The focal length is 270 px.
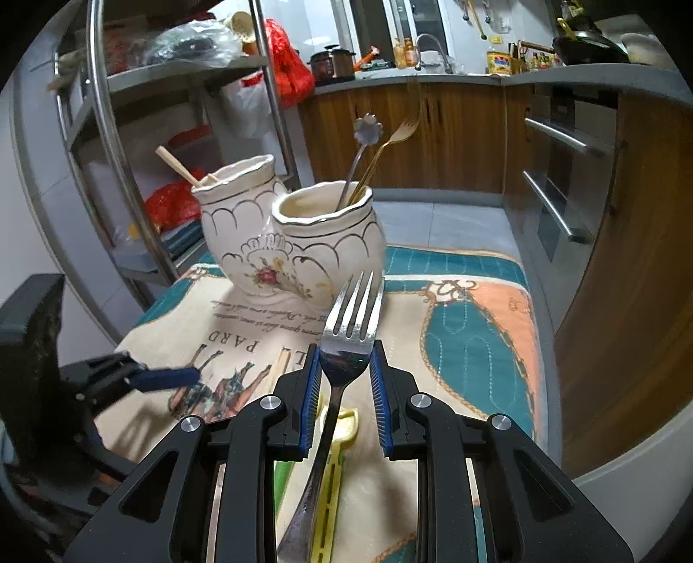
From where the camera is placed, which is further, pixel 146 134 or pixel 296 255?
pixel 146 134

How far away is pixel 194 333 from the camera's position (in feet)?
0.807

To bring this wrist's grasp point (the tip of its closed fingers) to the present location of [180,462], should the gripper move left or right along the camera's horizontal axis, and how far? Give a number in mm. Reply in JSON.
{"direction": "left", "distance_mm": 46}

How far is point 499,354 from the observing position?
0.564ft

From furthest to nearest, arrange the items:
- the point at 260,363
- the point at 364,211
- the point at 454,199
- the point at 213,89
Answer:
the point at 454,199, the point at 213,89, the point at 260,363, the point at 364,211

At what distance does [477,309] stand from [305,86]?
143.7 centimetres

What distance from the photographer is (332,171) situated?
158.6cm

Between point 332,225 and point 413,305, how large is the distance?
10.4 cm

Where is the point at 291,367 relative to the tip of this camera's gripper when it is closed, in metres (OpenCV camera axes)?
(-0.046, 0.027, 0.072)

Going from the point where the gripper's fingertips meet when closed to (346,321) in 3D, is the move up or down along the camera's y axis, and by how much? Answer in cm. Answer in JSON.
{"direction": "up", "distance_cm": 2.1}

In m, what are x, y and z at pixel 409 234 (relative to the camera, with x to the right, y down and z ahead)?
(0.305, -0.259, 1.286)

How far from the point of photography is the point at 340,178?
159.8cm

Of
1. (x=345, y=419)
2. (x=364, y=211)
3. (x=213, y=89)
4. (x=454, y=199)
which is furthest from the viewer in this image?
(x=454, y=199)

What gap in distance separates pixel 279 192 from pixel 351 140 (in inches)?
55.70

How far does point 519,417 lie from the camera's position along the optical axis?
0.131m

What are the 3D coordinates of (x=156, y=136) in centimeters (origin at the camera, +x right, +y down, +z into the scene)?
(-63.5, -49.8, 60.6)

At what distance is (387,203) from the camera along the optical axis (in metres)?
1.591

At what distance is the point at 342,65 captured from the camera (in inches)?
47.04

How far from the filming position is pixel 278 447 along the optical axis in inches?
2.58

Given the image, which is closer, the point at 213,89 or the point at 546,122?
the point at 546,122

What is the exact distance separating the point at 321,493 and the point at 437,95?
1537mm

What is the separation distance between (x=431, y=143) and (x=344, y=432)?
149.0cm

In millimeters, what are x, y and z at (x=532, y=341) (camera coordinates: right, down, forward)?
(151, 44, 176)

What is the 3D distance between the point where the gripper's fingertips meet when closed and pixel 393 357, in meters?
0.074

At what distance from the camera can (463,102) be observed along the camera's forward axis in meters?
1.040

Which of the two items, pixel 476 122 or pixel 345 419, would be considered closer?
pixel 345 419

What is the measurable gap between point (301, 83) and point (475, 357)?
1466mm
